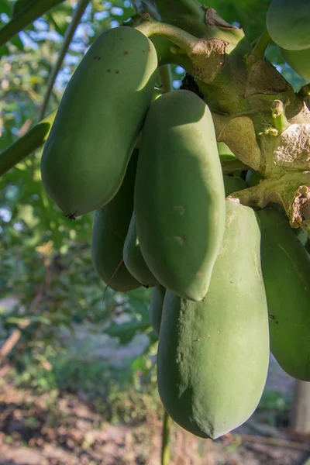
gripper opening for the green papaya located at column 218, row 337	0.11 meters
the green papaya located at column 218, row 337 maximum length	0.25 meters
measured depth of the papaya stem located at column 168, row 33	0.98 meters
